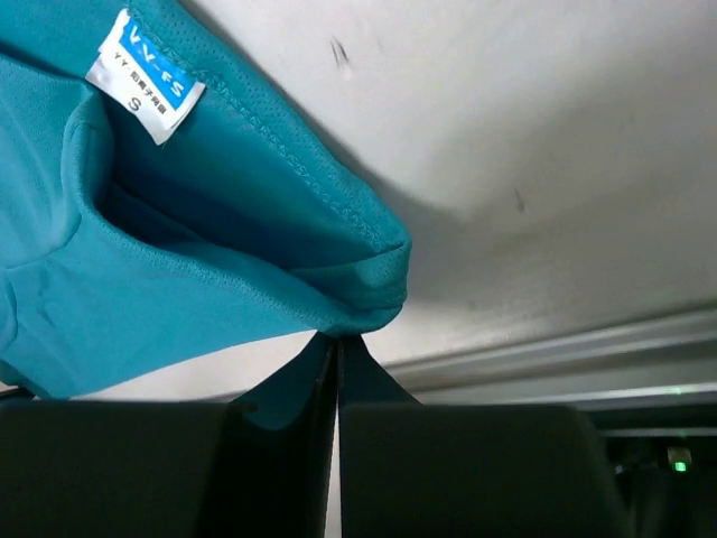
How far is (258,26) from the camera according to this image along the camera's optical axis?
96 mm

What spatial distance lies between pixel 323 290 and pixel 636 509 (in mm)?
129

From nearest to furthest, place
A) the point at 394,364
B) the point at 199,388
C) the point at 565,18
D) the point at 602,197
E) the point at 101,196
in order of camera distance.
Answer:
the point at 565,18 → the point at 602,197 → the point at 101,196 → the point at 394,364 → the point at 199,388

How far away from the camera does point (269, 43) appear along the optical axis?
0.098m

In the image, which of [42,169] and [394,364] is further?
[394,364]

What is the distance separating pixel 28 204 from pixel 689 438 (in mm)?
260

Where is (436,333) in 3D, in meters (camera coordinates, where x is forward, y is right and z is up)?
(0.165, 0.029, -0.022)

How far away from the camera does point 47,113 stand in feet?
0.424

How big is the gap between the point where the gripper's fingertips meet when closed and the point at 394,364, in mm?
55

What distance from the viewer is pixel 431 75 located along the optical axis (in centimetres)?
9.1

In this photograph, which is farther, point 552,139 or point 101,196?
point 101,196

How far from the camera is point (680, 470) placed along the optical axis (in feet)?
0.464

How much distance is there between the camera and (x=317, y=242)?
0.129m

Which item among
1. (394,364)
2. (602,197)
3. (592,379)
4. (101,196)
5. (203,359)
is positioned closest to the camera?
(602,197)

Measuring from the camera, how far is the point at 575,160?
0.094 metres

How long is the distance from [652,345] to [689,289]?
0.028m

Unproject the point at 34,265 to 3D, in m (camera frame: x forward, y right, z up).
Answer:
(0.216, -0.162, 0.005)

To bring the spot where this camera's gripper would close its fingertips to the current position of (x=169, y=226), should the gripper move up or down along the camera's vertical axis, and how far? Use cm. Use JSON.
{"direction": "up", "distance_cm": 3.2}

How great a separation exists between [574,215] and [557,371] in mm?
76

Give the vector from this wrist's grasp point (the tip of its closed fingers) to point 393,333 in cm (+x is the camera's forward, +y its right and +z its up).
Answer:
(2.6, 2.0, -0.6)

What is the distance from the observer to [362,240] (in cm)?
12.3

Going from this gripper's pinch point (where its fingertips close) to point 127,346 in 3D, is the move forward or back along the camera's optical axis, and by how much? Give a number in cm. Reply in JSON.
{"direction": "forward", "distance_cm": 9.4}

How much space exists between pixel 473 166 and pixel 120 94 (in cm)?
9.4

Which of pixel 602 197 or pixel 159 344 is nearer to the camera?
pixel 602 197

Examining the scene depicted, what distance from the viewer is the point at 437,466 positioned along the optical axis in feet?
0.101

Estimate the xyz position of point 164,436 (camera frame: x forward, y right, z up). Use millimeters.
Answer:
(32, -14, -12)

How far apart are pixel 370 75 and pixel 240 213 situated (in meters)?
0.058
